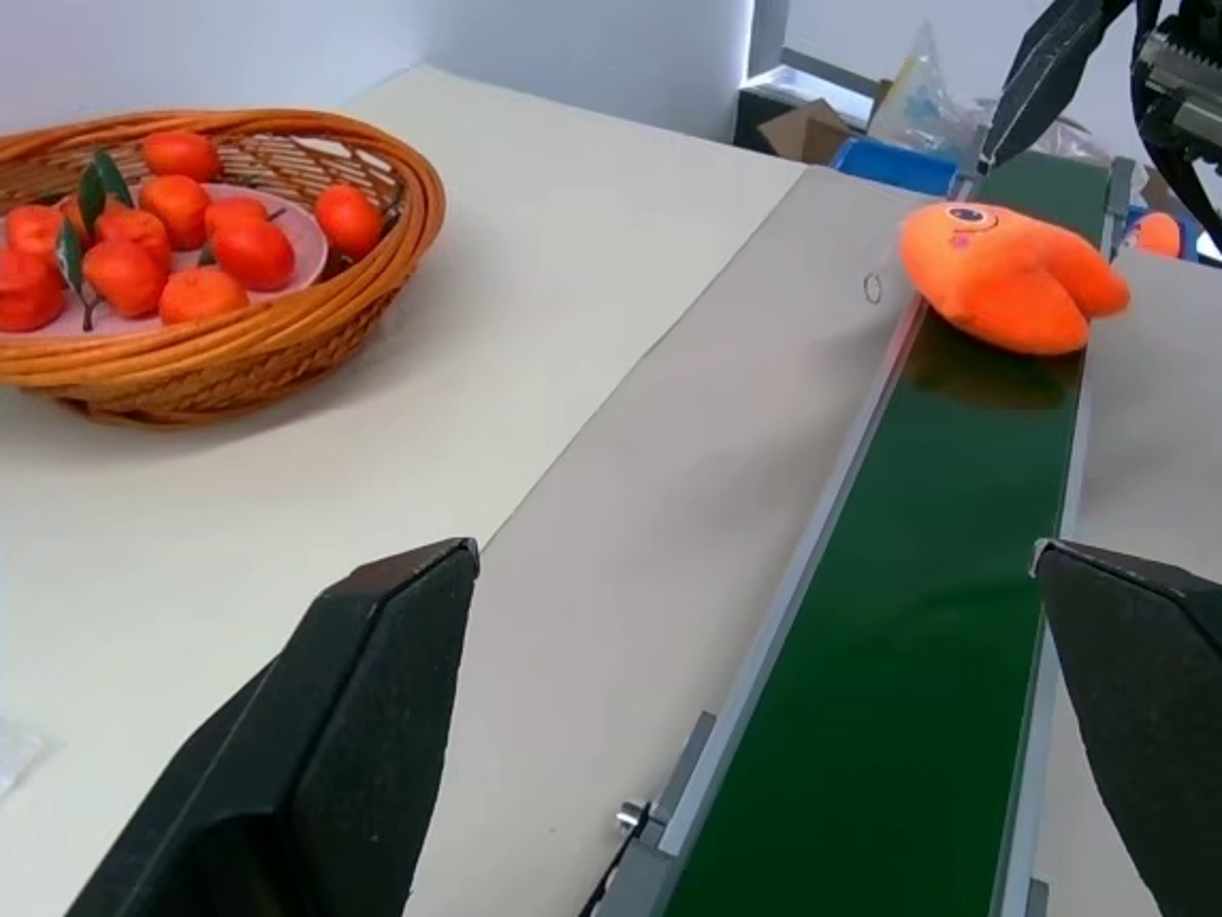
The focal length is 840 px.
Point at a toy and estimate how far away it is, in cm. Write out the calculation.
Location: (1007, 274)
Edges: (902, 239), (1103, 315)
Apparent size = √((1103 − 902)² + (315 − 239)²) = 215 px
True size ≈ 9.8 cm
Distance = focal length × true size / apparent size = 840 × 9.8 / 215 = 38.3 cm
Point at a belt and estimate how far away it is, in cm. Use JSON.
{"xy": [915, 640], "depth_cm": 25.6}
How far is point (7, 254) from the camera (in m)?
0.386
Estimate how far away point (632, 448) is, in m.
0.407
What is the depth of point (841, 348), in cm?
47.6
